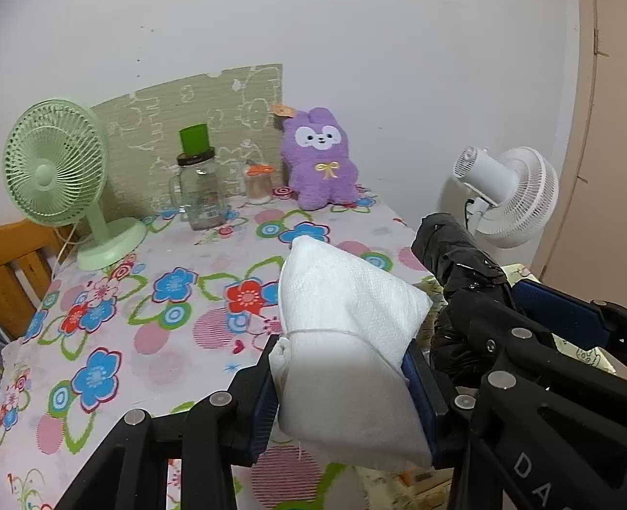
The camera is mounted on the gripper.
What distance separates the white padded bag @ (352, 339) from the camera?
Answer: Looking through the camera, the white padded bag @ (352, 339) is about 3 in away.
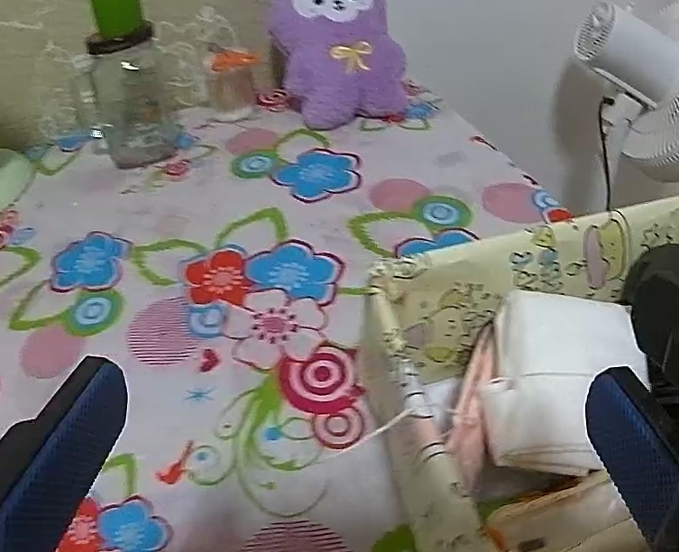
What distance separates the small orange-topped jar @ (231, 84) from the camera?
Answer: Looking through the camera, the small orange-topped jar @ (231, 84) is about 23 in away.
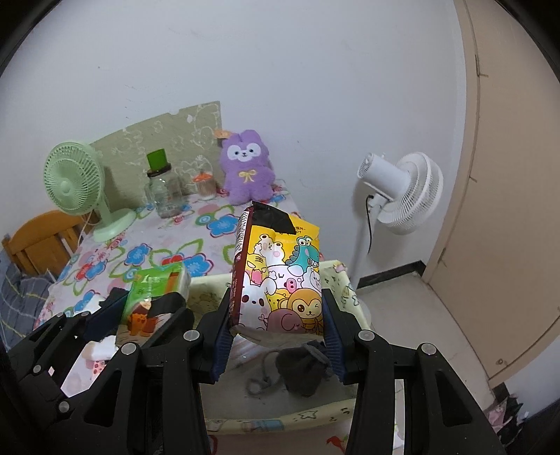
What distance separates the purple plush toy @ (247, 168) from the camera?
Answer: Looking through the camera, the purple plush toy @ (247, 168) is about 21 in away.
